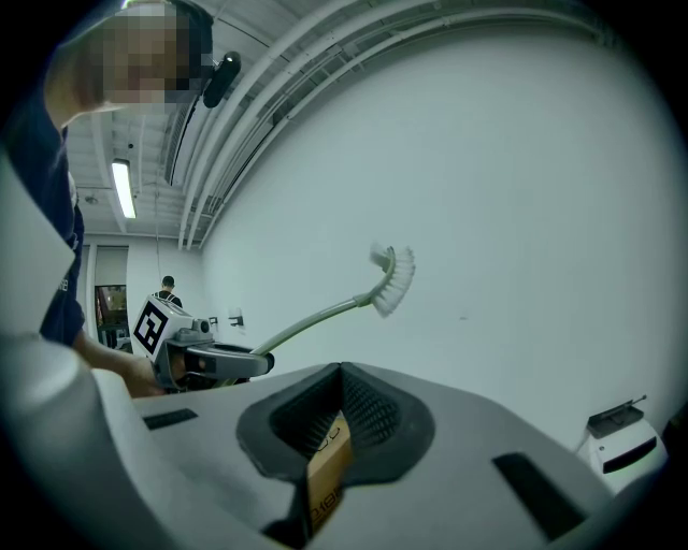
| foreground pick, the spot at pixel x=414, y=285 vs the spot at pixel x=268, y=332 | the spot at pixel x=414, y=285 |
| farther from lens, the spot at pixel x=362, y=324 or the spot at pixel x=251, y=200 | the spot at pixel x=251, y=200 |
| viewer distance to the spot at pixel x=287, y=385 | 7.2 centimeters |
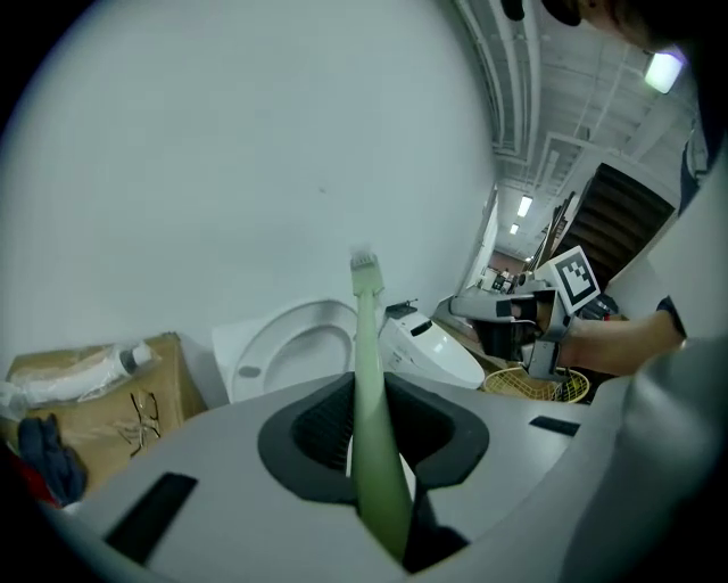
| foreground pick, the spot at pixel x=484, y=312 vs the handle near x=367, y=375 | the handle near x=367, y=375 |
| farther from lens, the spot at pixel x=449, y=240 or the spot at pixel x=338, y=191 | the spot at pixel x=449, y=240 |
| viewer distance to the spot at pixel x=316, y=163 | 38.6 centimeters |
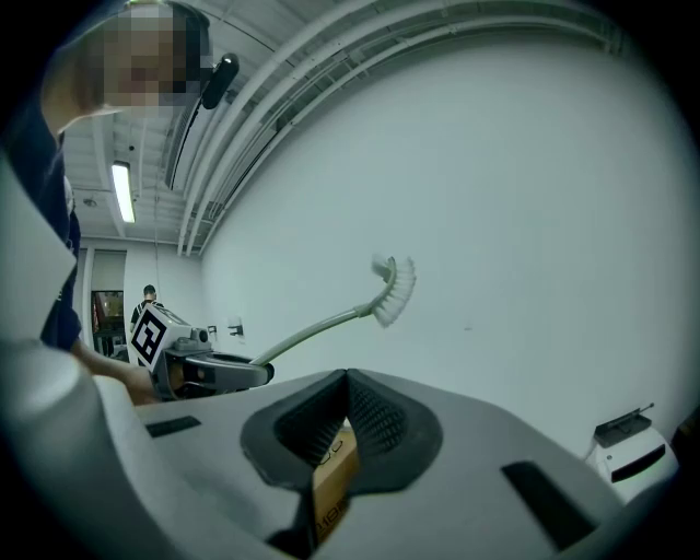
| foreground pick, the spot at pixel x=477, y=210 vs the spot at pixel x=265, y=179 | the spot at pixel x=477, y=210 |
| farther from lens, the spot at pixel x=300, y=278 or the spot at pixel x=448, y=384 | the spot at pixel x=300, y=278 |
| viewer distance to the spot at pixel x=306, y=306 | 80.8 centimeters |
